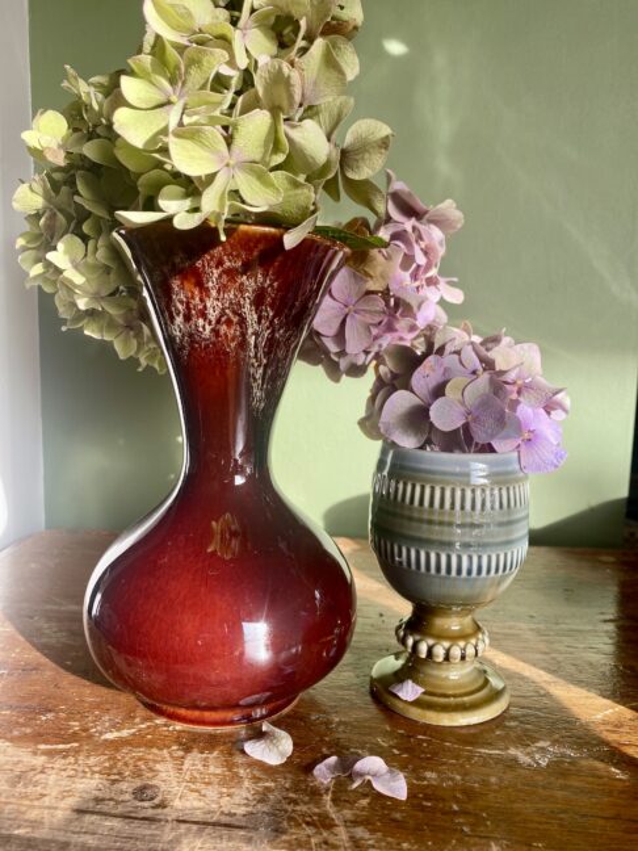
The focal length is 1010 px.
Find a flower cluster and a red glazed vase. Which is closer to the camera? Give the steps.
Flower cluster: pixel (386, 286), depth ≈ 46.5 cm
Red glazed vase: pixel (227, 515), depth ≈ 42.0 cm
Comparison: 42.0 < 46.5
Closer: red glazed vase
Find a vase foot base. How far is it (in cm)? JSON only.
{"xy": [222, 715], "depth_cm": 43.0}
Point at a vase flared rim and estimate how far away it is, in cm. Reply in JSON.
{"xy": [236, 227], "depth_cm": 38.5}
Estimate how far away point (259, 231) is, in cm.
38.8
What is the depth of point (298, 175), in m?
0.397
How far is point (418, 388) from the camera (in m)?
0.447
